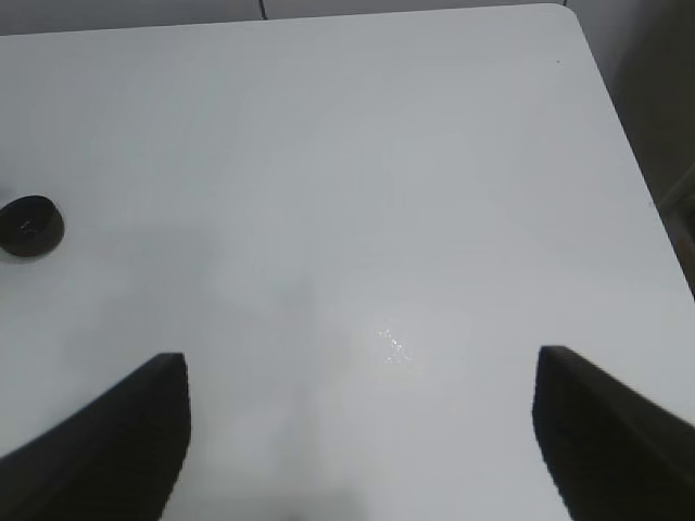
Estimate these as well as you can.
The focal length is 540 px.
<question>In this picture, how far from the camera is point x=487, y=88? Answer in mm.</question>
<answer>Depth: 531 millimetres.</answer>
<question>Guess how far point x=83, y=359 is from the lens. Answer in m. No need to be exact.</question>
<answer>Depth: 0.38 metres.</answer>
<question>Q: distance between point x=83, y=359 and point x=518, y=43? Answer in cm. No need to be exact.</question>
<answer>Estimated: 50 centimetres.</answer>
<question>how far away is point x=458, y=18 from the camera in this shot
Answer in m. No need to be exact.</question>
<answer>About 0.60 metres.</answer>
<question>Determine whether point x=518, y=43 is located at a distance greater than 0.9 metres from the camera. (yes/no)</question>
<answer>no</answer>
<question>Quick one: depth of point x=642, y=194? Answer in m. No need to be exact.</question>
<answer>Close to 0.45 metres.</answer>
